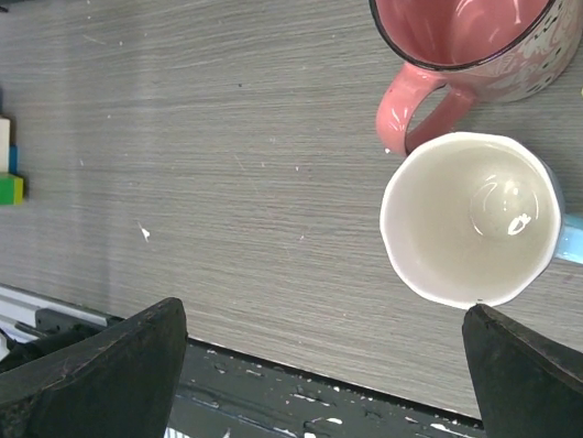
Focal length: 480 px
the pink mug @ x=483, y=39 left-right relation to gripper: right
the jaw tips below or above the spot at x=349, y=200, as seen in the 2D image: below
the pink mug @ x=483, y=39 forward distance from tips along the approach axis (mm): 217
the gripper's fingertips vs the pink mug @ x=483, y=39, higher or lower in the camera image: lower
